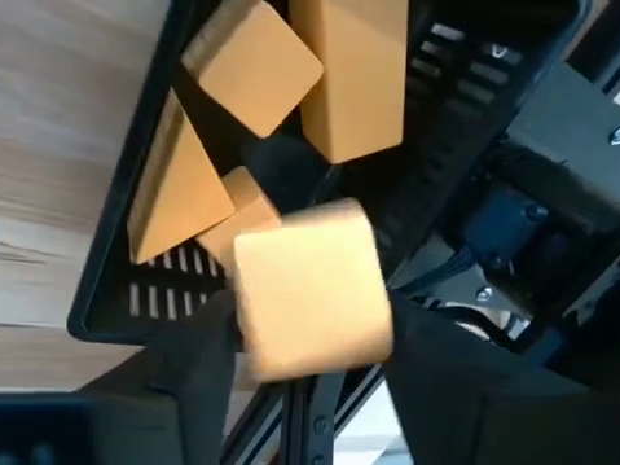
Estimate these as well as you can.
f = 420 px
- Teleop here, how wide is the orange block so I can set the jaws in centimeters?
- I'd put it at 3.2 cm.
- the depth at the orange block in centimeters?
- Roughly 9.0 cm from the viewpoint.
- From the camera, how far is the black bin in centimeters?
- 14.7 cm from the camera.
